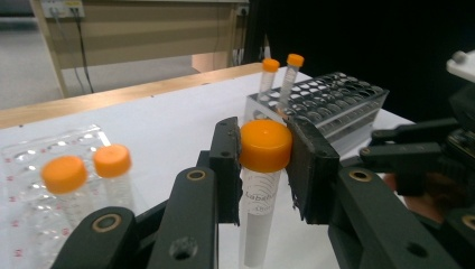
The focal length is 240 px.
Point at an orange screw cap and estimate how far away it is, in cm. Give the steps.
Position in the image: (112, 163)
Edges: (108, 146), (116, 176)
Apparent size = sqrt((116 - 108)^2 + (176 - 146)^2) = 31 px
Physical size ≈ 2.0 cm
Depth = focal length * physical size / apparent size = 240 * 2.0 / 31 = 15.5 cm
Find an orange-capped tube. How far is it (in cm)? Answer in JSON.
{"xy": [266, 137], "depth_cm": 10.3}
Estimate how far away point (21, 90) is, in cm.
175.1
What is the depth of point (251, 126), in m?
0.116
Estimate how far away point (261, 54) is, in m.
1.621
